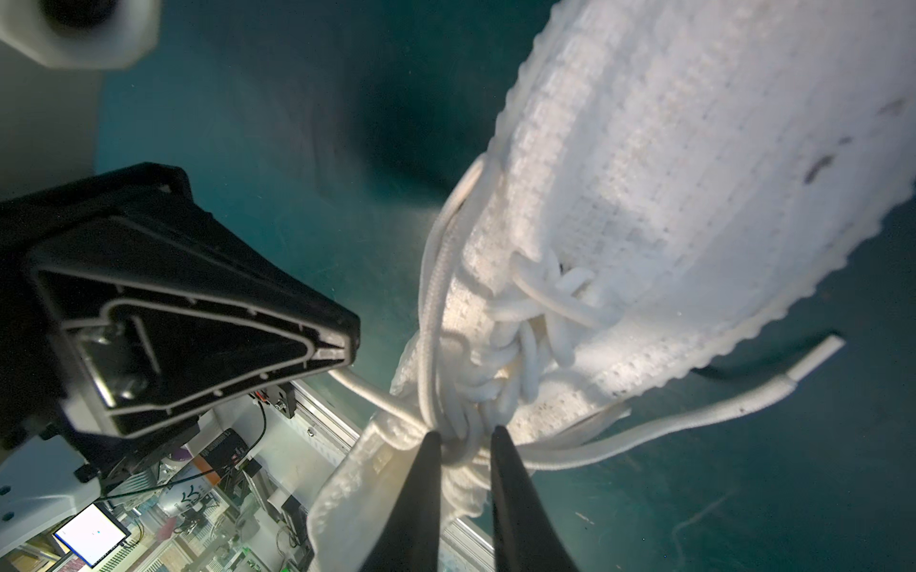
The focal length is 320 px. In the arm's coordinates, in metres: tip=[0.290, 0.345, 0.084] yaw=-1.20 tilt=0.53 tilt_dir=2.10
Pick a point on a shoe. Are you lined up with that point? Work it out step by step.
Shoe: pixel (692, 168)
Going straight down, the gripper lands at: (465, 432)
Gap right in the image ≈ 0.038 m
Gap up in the image ≈ 0.072 m
Image right, in the arm's axes = (cos(yaw), sin(yaw)) = (cos(-1.20), sin(-1.20)) = (0.362, -0.932)
Image up, in the arm's axes = (-sin(yaw), cos(yaw)) = (0.932, 0.362)
Move = gap right × image right + gap up × image up = 0.038 × (0.362, -0.932) + 0.072 × (0.932, 0.362) = (0.081, -0.009) m
Target = tip + move = (0.290, 0.345) + (0.081, -0.009) = (0.371, 0.336) m
Length of the move = √(0.081² + (-0.009)²) = 0.081 m
Lined up (within 0.02 m)? 0.081 ≥ 0.02, so no
